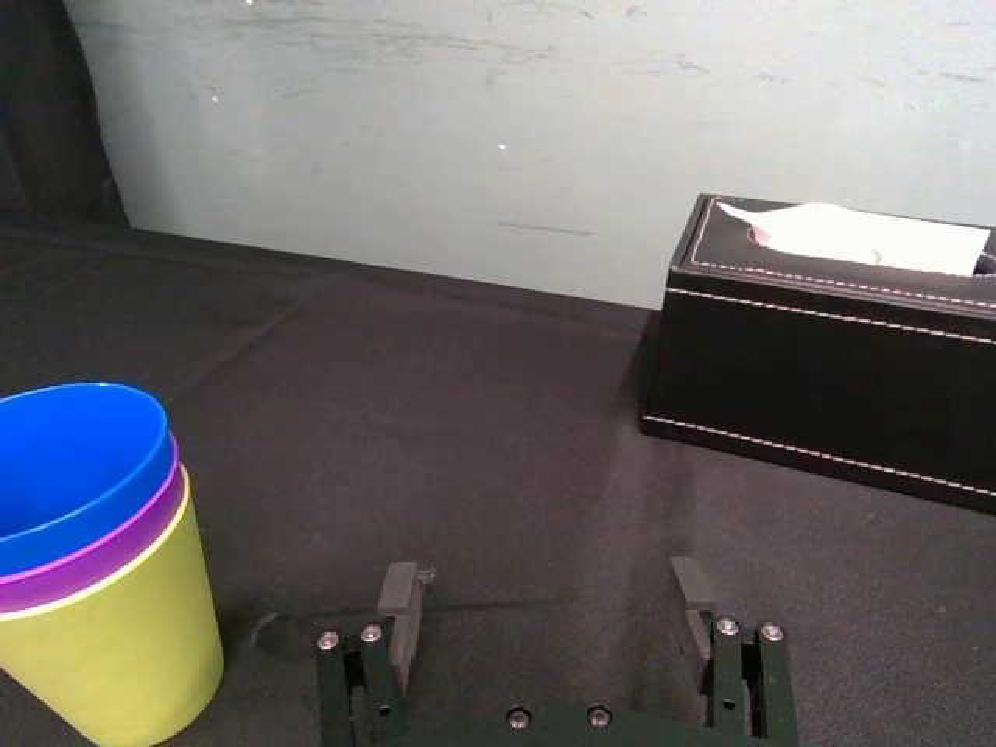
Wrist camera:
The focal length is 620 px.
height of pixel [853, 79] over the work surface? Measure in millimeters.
129 mm
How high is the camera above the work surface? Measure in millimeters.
208 mm
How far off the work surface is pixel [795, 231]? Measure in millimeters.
100 mm
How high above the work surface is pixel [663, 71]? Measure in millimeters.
126 mm
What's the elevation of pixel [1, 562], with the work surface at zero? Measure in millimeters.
102 mm
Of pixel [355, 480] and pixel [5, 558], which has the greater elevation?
pixel [5, 558]
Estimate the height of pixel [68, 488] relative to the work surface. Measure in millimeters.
76 mm
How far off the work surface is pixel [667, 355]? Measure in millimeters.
51 mm
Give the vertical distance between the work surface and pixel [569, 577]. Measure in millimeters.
0 mm
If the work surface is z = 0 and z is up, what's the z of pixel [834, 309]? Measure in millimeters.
90 mm
